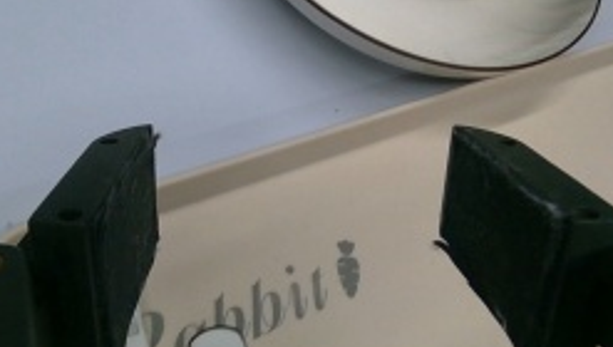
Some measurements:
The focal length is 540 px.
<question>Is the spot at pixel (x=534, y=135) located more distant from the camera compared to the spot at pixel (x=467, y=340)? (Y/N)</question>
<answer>Y.</answer>
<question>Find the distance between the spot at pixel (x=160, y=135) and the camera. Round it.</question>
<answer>Approximately 0.20 m.</answer>
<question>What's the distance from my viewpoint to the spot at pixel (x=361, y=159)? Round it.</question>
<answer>Approximately 0.21 m.</answer>
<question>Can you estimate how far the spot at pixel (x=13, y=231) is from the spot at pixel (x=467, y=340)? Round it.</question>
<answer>Approximately 0.15 m.</answer>
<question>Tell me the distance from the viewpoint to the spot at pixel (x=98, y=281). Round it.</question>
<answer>Approximately 0.07 m.</answer>
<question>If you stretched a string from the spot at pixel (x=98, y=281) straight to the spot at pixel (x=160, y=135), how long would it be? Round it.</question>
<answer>Approximately 0.13 m.</answer>
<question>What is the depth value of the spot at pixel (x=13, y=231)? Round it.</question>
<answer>Approximately 0.15 m.</answer>
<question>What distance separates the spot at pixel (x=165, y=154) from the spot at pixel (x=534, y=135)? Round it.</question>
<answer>Approximately 0.16 m.</answer>
